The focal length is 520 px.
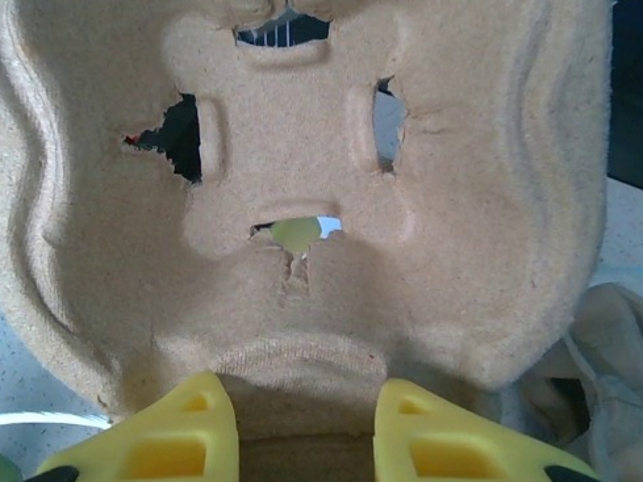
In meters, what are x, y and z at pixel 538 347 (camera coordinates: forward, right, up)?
(0.092, 0.038, -0.019)

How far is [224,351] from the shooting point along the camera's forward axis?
94mm

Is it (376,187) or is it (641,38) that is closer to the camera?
(376,187)

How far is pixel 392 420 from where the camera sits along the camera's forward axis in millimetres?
76

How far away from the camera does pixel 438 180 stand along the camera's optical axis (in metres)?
0.107

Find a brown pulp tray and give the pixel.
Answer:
(274, 162)

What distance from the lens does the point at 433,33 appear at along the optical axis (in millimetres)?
98

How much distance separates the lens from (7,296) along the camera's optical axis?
8.6cm

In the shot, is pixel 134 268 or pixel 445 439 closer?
pixel 445 439

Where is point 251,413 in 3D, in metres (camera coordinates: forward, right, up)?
(0.089, -0.012, -0.030)

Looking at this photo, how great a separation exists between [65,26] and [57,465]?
0.067 metres

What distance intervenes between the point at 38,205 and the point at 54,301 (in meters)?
0.017

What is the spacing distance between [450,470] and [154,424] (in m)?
0.042

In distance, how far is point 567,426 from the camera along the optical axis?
35.8 cm

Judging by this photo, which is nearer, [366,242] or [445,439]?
[445,439]

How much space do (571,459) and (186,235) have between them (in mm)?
85

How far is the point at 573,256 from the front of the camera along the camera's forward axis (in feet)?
0.287

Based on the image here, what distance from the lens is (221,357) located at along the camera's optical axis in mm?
93
